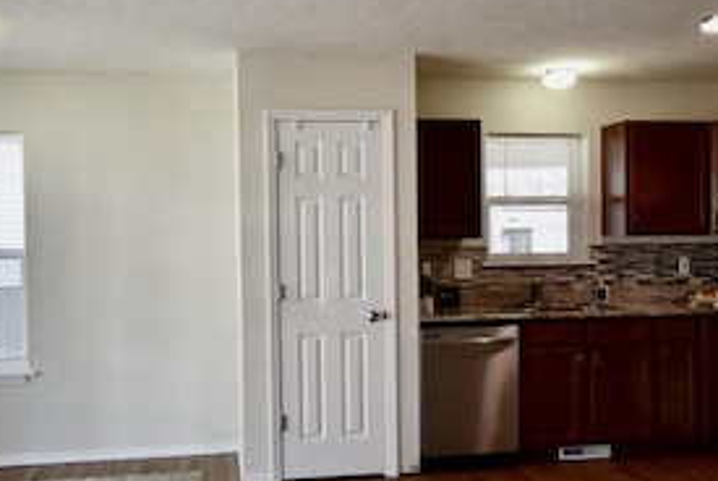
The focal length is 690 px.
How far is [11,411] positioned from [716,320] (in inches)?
180

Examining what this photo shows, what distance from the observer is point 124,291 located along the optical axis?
4428mm

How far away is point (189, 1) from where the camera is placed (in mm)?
3053

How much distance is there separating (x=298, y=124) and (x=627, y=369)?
257 centimetres

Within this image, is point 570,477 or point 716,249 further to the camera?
point 716,249

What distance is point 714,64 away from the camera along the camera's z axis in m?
4.56

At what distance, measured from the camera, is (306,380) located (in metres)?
4.00

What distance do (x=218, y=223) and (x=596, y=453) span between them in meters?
2.85

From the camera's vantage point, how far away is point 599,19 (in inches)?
139

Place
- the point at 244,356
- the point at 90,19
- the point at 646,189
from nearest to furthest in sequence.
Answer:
1. the point at 90,19
2. the point at 244,356
3. the point at 646,189

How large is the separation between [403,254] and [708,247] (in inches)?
98.7

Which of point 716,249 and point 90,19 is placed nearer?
point 90,19

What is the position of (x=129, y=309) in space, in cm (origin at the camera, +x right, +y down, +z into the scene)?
(-153, 46, 443)

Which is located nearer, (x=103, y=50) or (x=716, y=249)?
(x=103, y=50)

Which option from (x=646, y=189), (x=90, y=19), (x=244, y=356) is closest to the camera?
(x=90, y=19)

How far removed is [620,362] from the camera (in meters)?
4.46

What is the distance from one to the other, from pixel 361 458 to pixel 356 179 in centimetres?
165

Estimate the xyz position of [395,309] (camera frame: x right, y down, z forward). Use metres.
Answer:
(0.20, 0.42, 4.11)

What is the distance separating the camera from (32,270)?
4295mm

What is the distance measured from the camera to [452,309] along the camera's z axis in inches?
186

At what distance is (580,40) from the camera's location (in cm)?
392

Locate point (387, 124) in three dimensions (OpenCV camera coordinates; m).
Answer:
(0.15, -0.68, 4.08)

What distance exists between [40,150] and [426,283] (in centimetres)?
268
